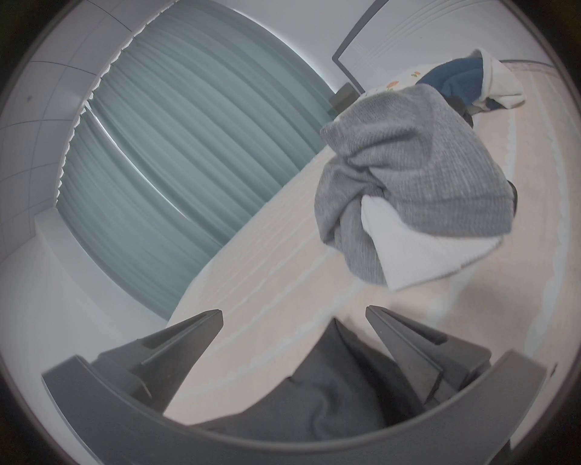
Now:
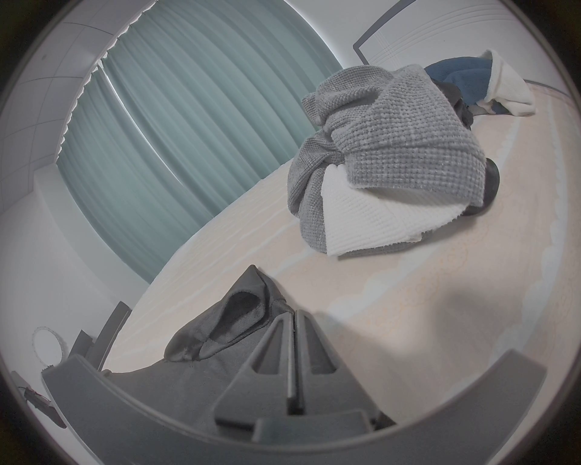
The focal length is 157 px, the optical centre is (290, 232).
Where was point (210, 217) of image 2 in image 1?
[219, 246]
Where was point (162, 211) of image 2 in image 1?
[168, 246]
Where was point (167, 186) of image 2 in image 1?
[171, 220]
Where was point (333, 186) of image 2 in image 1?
[384, 224]
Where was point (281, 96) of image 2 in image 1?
[270, 117]
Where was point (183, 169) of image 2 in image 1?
[185, 202]
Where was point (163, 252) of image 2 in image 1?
[175, 285]
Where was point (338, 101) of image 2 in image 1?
[374, 138]
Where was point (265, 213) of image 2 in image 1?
[290, 243]
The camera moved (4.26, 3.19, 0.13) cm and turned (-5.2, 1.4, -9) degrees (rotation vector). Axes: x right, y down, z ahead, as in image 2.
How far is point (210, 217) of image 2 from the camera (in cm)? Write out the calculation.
Same point in image 1: (219, 246)
Lens distortion: small
Corrected for the turn = (219, 246) rotated by (5.2, -1.4, 9) degrees = (214, 220)
Disparity in x = 214 - 210 = 4 px, too small to triangulate
Estimated depth: about 139.7 cm
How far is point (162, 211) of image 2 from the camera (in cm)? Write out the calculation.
Same point in image 1: (168, 246)
Lens distortion: too large to triangulate
Estimated depth: about 130.9 cm
